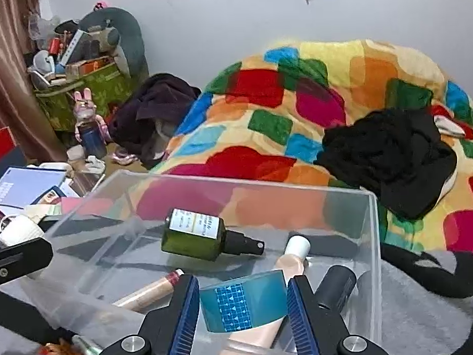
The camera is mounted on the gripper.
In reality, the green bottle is 4 centimetres wide.
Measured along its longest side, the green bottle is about 9 centimetres.
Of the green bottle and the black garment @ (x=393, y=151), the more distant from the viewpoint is the black garment.
